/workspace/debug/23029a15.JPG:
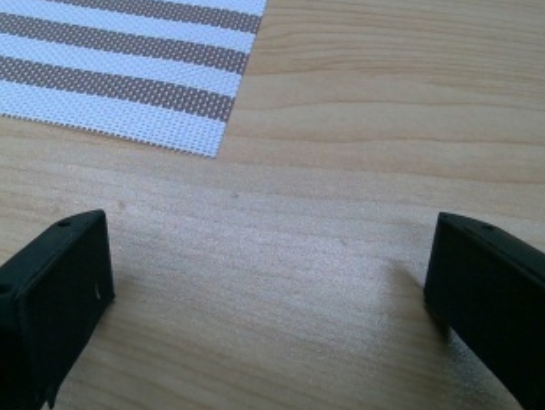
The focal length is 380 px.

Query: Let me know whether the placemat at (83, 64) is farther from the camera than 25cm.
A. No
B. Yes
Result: A.
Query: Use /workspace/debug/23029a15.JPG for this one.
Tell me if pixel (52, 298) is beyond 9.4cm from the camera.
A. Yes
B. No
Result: B.
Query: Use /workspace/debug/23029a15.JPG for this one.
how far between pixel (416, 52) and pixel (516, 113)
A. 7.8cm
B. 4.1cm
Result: B.
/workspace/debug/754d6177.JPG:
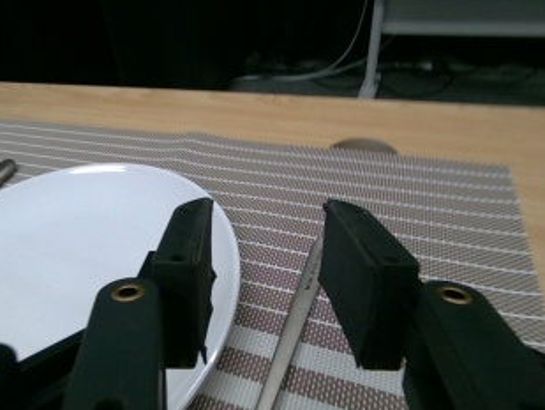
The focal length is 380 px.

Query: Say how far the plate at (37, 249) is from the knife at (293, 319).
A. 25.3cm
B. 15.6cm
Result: B.
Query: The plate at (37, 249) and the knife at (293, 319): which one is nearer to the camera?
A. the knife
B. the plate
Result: A.
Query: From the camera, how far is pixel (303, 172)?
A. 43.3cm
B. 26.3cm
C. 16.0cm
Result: B.
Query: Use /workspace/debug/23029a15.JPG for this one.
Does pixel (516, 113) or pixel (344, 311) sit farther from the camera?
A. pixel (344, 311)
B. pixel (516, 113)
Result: B.
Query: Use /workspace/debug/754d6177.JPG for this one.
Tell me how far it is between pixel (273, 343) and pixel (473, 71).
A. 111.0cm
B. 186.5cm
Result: B.
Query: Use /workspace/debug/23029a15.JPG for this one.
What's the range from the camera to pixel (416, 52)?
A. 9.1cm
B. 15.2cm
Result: B.
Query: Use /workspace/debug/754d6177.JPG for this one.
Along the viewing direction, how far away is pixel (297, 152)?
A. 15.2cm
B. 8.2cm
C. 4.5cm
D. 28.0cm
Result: D.
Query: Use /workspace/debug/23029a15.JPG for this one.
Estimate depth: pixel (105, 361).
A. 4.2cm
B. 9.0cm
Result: B.
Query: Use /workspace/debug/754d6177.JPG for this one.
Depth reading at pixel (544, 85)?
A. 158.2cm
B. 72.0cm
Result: A.
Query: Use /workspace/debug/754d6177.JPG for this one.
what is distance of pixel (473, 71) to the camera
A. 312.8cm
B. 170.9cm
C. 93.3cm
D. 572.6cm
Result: B.
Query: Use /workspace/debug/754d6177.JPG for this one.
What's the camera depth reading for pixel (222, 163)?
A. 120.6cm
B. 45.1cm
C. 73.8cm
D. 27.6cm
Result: D.
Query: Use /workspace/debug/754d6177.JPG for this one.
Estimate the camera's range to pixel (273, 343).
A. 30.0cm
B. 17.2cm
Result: B.
